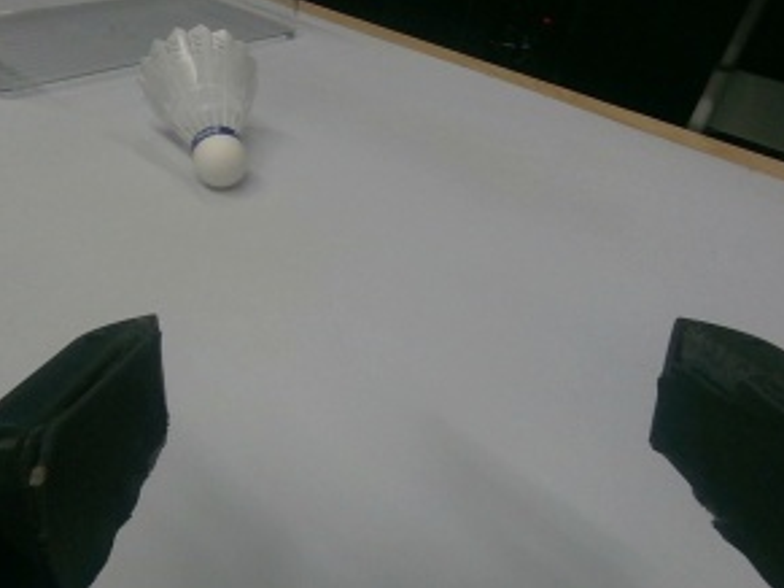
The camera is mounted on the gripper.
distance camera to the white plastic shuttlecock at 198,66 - 29.2 cm
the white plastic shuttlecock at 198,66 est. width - 5.1 cm
